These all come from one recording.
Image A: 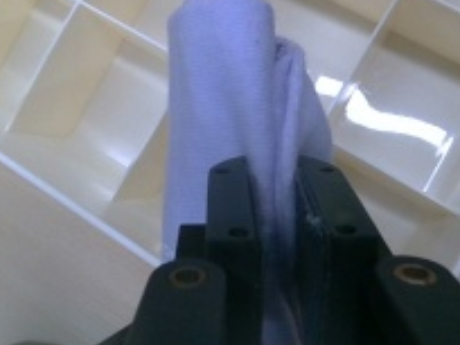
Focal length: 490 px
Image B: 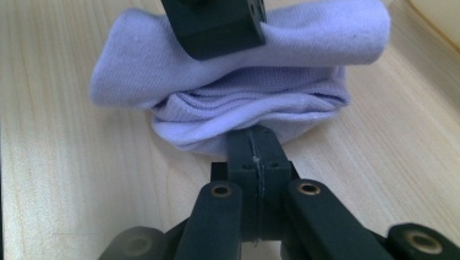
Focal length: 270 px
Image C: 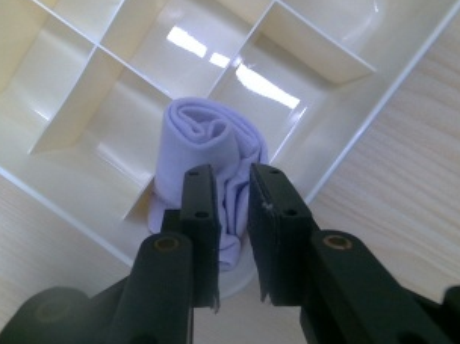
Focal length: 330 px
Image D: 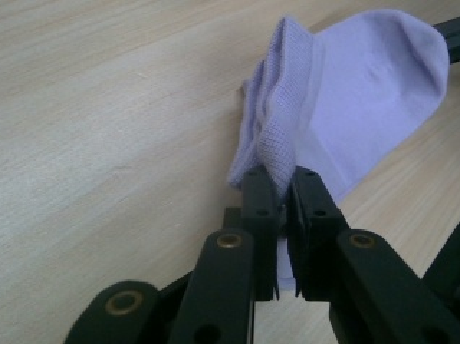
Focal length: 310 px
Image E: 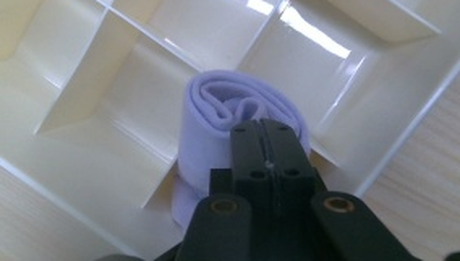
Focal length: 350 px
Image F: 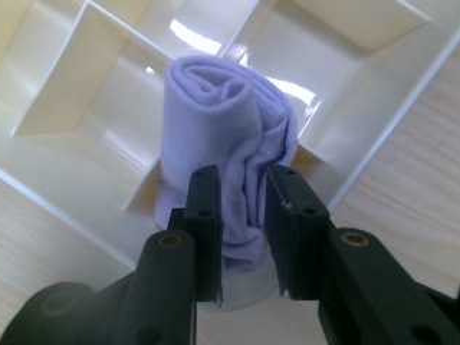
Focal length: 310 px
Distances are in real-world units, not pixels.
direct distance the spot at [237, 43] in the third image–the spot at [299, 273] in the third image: 15.4 cm.
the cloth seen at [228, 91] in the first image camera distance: 9.7 cm.
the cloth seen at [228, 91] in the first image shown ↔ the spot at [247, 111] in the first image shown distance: 0.5 cm.
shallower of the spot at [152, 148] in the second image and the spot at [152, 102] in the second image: The spot at [152, 102] in the second image.
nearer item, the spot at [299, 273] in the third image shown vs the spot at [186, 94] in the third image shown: The spot at [299, 273] in the third image shown.
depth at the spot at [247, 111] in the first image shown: 9.7 cm.
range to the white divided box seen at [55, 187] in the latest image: 10.9 cm.
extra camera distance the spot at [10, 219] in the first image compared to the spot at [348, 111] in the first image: 3.6 cm.
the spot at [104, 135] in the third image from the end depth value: 13.3 cm.
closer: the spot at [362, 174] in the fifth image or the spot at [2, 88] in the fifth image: The spot at [362, 174] in the fifth image.
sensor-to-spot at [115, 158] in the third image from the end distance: 13.3 cm.
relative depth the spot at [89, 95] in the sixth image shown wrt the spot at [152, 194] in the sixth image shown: 2.6 cm.
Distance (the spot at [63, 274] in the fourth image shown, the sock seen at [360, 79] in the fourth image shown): 17.8 cm.
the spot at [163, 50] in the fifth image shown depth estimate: 18.8 cm.
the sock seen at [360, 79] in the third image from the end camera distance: 18.1 cm.
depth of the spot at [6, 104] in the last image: 14.9 cm.
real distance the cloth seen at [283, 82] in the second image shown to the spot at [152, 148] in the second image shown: 6.4 cm.
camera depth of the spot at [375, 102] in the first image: 22.2 cm.
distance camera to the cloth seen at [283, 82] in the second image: 8.9 cm.
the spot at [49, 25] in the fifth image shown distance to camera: 19.3 cm.
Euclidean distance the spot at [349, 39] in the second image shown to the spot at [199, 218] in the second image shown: 5.9 cm.
